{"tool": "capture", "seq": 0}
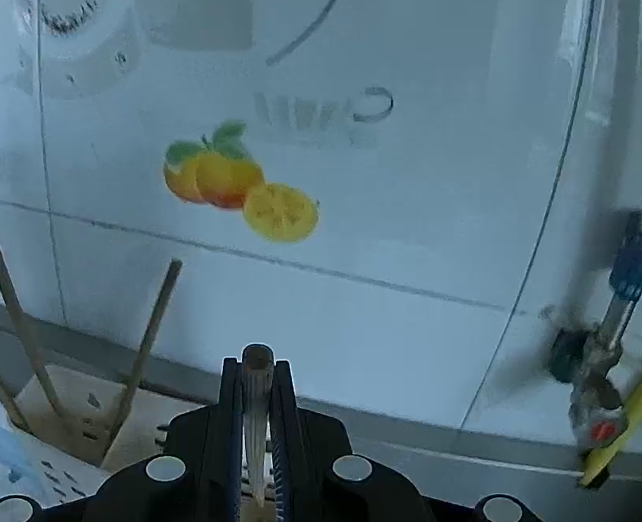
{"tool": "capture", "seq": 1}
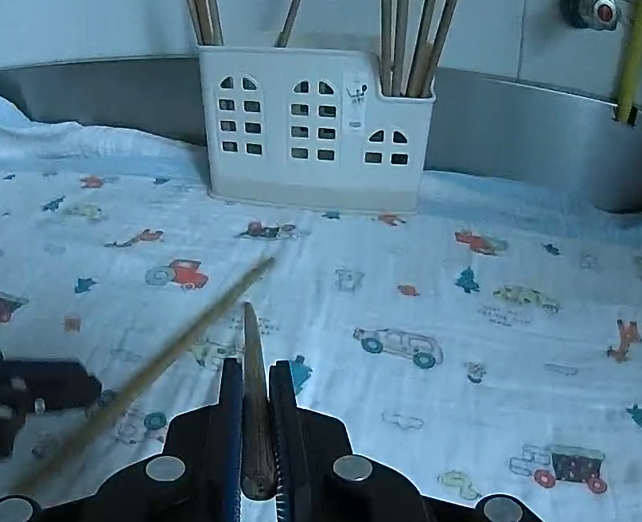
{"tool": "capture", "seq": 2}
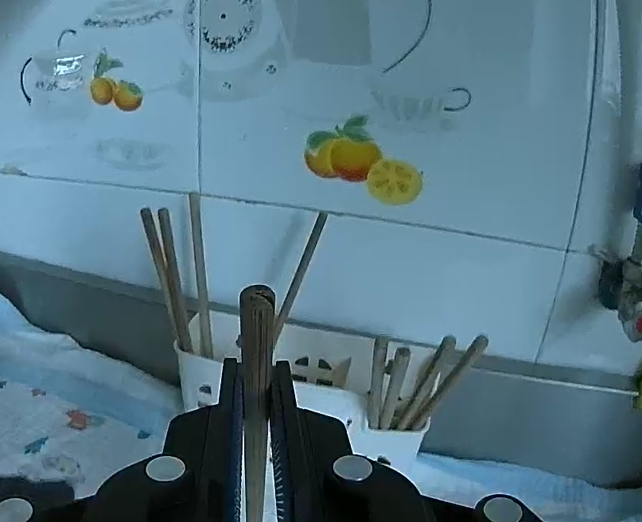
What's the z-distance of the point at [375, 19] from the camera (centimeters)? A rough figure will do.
35
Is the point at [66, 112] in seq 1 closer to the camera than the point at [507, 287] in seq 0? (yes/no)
No.
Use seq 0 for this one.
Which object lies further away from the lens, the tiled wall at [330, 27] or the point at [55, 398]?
point at [55, 398]
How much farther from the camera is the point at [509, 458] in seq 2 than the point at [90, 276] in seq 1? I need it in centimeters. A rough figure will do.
9
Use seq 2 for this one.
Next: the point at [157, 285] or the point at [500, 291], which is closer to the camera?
point at [500, 291]
